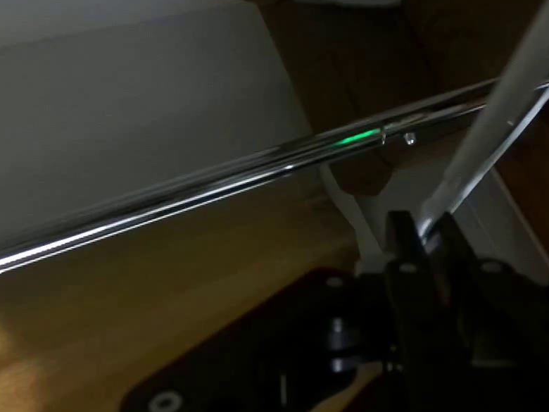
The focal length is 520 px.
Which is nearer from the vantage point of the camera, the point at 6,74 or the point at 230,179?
the point at 230,179

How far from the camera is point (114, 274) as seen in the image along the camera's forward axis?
1.43m

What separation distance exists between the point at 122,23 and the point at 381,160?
0.97 meters

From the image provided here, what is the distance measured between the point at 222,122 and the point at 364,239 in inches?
23.23

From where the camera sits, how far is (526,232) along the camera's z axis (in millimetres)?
1769

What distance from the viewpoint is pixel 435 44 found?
1.26m

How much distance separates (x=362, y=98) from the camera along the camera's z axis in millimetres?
1336

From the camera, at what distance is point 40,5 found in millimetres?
1561

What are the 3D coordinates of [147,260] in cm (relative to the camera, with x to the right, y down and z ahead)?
(-34.4, 15.0, 146.1)

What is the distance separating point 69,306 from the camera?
138.3 centimetres

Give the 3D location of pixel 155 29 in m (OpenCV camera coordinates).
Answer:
(-0.390, -0.585, 1.739)

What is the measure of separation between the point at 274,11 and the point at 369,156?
1.672 ft

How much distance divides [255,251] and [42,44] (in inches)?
36.17

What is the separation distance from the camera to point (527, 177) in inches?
67.54

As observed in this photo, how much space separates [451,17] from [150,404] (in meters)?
1.27

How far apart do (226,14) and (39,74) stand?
2.067 ft

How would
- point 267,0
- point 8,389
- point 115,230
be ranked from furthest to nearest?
point 267,0
point 8,389
point 115,230

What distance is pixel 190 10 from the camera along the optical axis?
1784 millimetres

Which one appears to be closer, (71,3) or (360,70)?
(360,70)

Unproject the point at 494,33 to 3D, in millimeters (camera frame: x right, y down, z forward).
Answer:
(474, -373, 1066)

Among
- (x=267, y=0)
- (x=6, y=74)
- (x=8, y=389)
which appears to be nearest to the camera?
(x=8, y=389)

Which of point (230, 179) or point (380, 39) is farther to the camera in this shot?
point (380, 39)

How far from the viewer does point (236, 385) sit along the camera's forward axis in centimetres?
9.1
